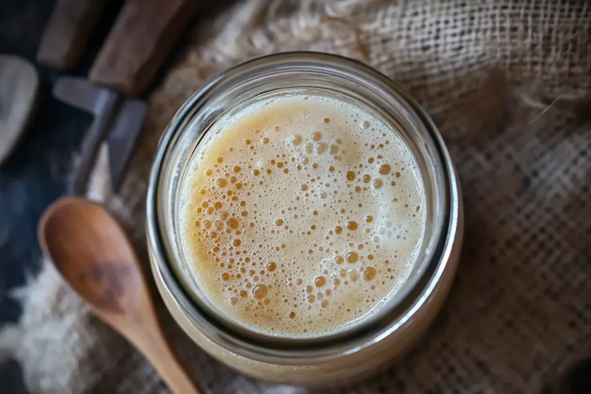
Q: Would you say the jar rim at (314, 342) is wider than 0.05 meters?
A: Yep
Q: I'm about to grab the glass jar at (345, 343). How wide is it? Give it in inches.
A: Probably around 3.5 inches.
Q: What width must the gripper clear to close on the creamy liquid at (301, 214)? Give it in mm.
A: It measures about 73 millimeters.
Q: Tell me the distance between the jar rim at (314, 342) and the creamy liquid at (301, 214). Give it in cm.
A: That's roughly 4.4 centimeters.
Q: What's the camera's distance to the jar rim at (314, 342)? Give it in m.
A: It's 0.232 meters away.
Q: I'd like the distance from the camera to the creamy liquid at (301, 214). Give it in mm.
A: The depth is 261 millimeters.
